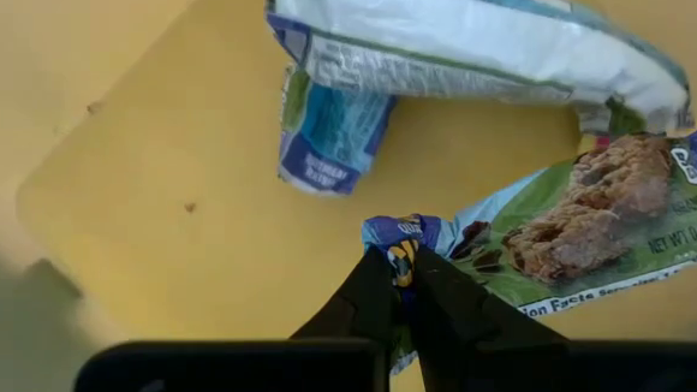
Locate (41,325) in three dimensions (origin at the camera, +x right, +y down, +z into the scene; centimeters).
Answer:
(-15.4, 6.5, 20.0)

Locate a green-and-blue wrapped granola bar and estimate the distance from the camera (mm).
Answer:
[576, 233], 103 mm

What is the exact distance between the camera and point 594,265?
10.2 cm

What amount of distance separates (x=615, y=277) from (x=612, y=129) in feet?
0.143

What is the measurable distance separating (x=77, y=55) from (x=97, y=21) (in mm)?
17

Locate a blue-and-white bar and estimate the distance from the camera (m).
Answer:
[456, 35], 0.096 m

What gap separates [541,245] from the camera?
0.346ft

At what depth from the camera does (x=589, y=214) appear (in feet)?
0.338

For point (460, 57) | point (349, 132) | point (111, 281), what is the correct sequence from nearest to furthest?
point (460, 57), point (349, 132), point (111, 281)

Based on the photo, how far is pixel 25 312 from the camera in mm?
199

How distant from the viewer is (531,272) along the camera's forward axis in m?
0.105

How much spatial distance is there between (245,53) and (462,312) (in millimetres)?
121

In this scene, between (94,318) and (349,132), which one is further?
(94,318)

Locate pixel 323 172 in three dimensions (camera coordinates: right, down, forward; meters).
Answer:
(-0.008, -0.008, 0.126)

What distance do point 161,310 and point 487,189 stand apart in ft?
0.517

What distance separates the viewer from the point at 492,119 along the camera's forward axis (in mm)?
139

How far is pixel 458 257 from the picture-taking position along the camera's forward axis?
11.2 centimetres

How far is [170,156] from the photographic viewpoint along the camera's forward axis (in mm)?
162

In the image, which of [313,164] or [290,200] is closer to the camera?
[313,164]
